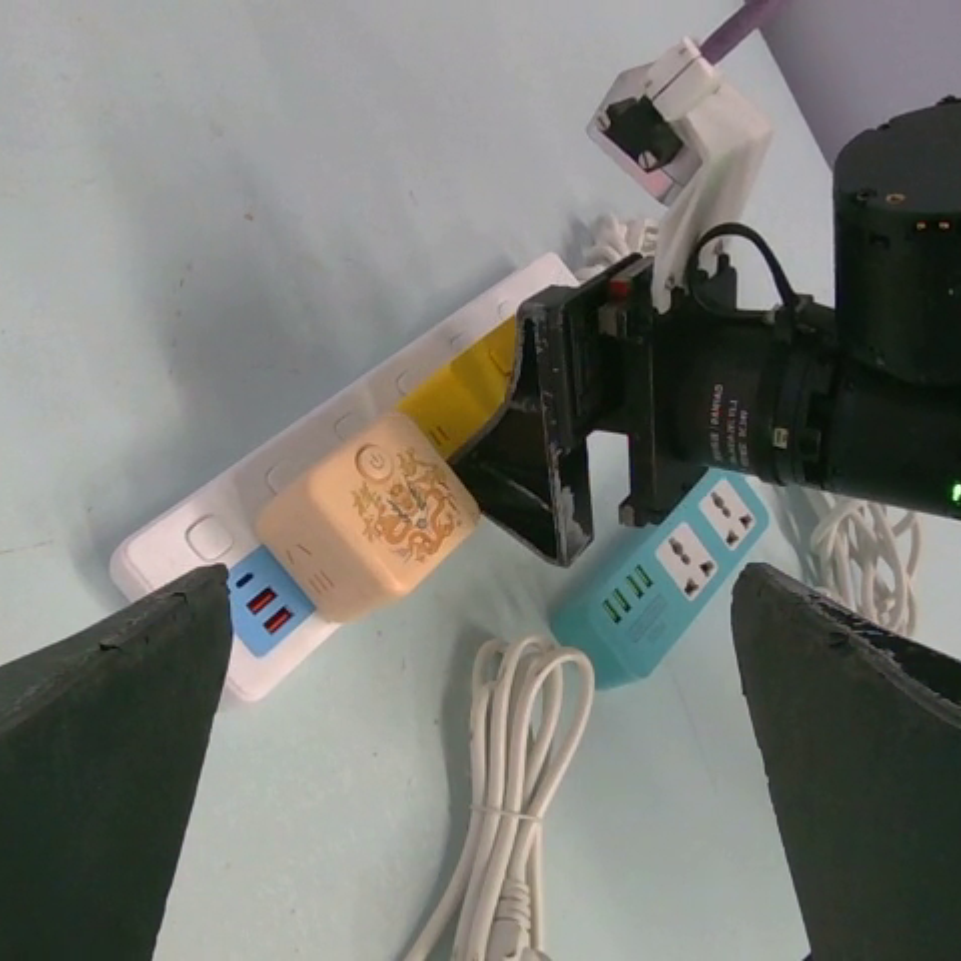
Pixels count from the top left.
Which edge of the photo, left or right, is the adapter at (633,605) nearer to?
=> Right
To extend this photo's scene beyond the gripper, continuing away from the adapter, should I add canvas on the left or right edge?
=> Left
